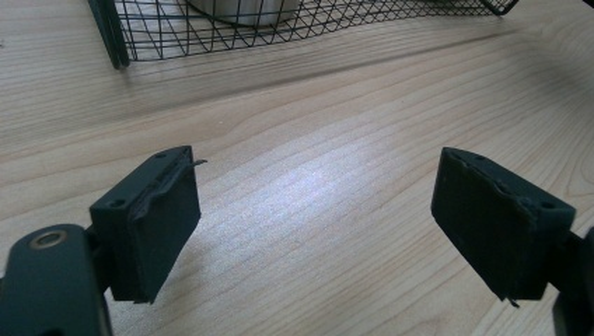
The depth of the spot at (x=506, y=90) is 245 millimetres.
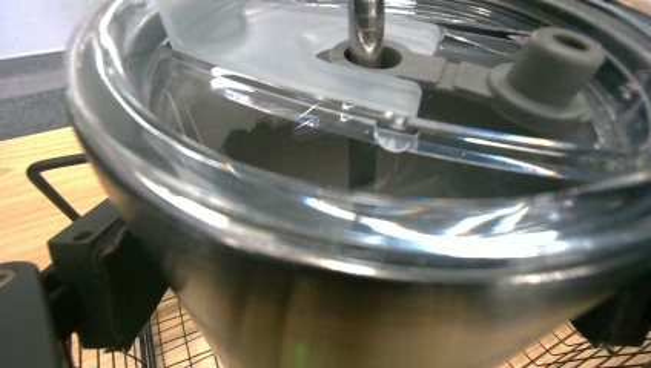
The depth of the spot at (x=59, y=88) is 1334 millimetres.
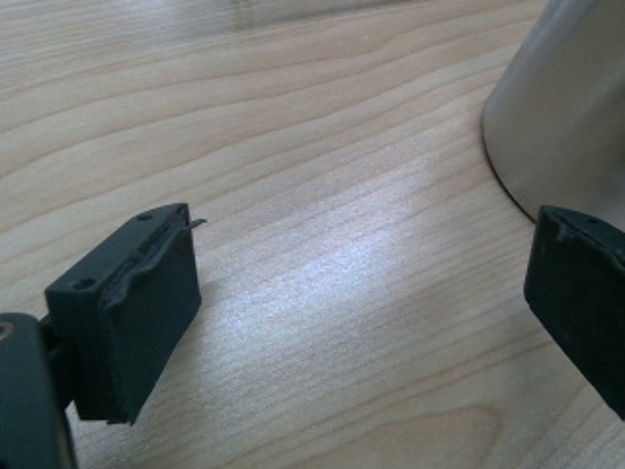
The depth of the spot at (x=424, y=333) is 111 millimetres.
